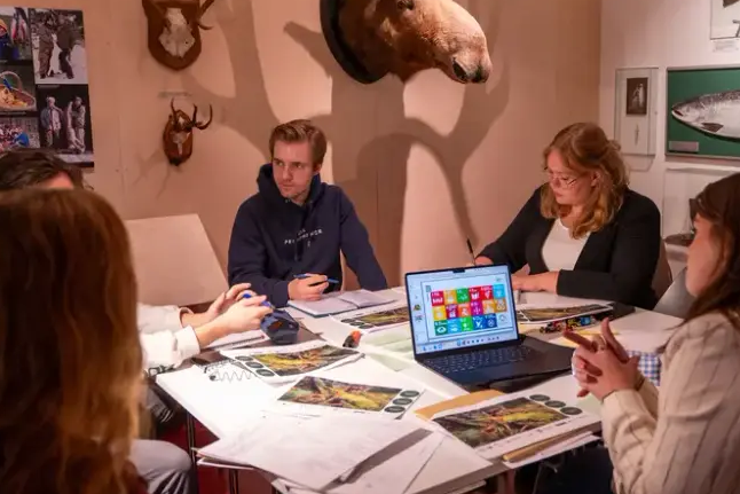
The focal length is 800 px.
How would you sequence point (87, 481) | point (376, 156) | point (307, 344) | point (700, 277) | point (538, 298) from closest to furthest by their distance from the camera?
point (87, 481) → point (700, 277) → point (307, 344) → point (538, 298) → point (376, 156)

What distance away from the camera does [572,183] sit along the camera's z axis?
2724 mm

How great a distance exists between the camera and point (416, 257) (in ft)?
13.1

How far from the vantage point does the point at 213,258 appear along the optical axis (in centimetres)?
340

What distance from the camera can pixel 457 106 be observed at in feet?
13.0

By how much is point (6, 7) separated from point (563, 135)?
201 centimetres

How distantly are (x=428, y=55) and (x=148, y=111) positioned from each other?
1.14 metres

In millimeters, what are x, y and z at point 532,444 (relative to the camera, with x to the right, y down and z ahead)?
(312, 378, 1523)

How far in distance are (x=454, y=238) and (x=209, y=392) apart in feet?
7.91

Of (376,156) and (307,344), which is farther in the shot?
(376,156)

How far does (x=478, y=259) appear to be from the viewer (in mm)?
2984

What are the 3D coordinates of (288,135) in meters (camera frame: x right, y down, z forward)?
(-0.28, -0.39, 2.81)

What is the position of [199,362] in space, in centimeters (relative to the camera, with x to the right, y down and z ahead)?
(-43, 29, 208)

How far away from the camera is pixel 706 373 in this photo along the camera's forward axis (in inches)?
45.8

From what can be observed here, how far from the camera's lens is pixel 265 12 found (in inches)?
134

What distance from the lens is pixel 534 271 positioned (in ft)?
9.62

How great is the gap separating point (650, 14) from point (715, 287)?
3.29 m

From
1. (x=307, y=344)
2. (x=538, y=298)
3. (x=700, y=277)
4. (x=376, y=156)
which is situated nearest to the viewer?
(x=700, y=277)

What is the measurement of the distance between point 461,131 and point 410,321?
2171mm

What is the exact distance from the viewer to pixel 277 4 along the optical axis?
343 cm

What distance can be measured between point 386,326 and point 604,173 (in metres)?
0.98

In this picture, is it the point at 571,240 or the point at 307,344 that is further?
the point at 571,240

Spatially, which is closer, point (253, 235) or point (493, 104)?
point (253, 235)
